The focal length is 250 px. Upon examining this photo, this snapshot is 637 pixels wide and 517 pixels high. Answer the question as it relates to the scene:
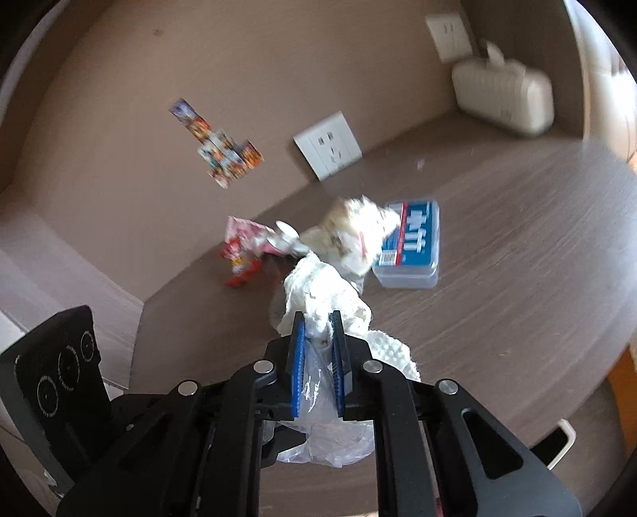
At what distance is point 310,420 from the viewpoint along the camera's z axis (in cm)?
10.0

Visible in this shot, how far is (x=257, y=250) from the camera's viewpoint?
0.310 metres

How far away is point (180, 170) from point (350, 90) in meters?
0.289

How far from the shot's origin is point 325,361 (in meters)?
0.115

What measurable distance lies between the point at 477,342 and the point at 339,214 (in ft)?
0.492

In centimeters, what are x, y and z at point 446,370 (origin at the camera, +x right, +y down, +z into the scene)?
(9.6, 8.1, 15.1)

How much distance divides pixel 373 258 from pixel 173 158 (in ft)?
1.091

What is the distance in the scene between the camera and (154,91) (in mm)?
224

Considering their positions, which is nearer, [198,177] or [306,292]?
[306,292]

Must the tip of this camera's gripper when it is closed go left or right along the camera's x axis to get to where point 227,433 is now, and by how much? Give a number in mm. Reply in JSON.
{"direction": "left", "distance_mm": 24}

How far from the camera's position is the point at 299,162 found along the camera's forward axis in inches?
14.57

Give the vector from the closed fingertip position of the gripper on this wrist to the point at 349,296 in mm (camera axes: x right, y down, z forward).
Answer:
(16, -17, 4)

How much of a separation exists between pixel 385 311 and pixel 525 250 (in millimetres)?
147

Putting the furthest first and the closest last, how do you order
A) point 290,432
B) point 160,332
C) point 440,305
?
point 160,332, point 440,305, point 290,432

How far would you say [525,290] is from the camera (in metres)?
0.147

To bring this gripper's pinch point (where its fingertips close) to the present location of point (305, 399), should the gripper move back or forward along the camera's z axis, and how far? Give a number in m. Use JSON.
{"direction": "back", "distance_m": 0.024}

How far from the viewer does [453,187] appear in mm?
246

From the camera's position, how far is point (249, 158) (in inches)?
13.59

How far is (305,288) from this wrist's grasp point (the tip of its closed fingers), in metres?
0.025

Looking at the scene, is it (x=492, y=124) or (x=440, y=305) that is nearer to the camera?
(x=440, y=305)

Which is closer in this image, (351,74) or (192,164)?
(351,74)

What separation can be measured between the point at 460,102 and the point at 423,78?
7.8 centimetres

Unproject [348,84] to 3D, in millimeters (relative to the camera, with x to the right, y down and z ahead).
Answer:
(45, -264, 292)

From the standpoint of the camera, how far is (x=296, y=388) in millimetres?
74

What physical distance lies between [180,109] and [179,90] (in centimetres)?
3.0

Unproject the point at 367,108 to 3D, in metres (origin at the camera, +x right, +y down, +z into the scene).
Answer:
(0.078, -0.241, 0.324)

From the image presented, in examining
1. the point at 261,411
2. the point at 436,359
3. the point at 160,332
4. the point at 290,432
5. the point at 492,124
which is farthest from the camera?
the point at 160,332
